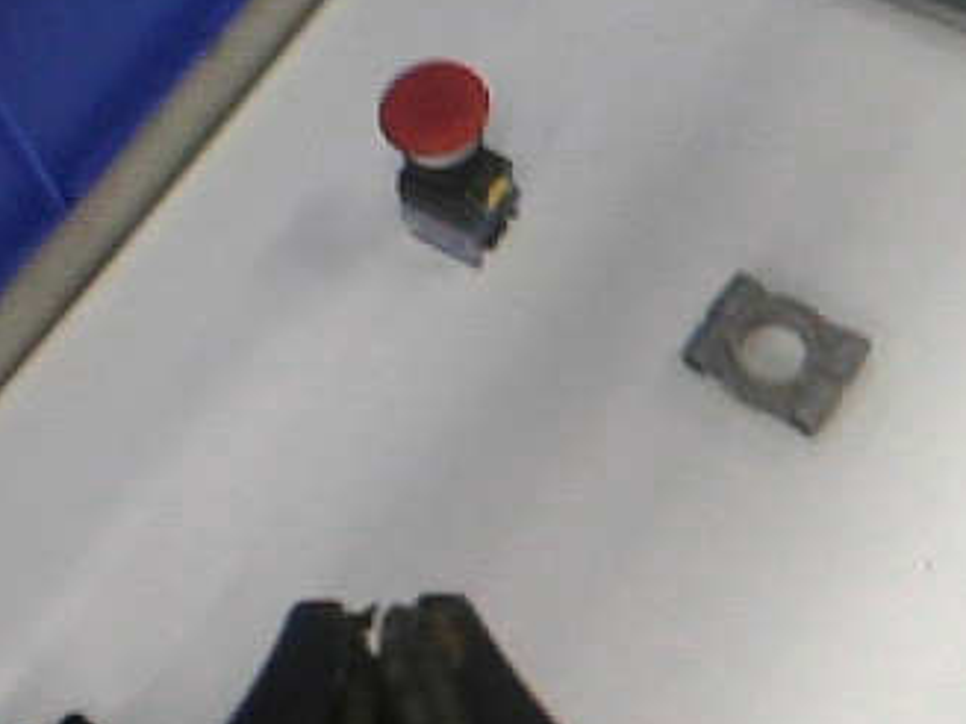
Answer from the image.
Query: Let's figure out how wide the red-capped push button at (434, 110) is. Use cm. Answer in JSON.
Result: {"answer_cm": 4}
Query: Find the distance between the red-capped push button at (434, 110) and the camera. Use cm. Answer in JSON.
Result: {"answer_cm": 49}
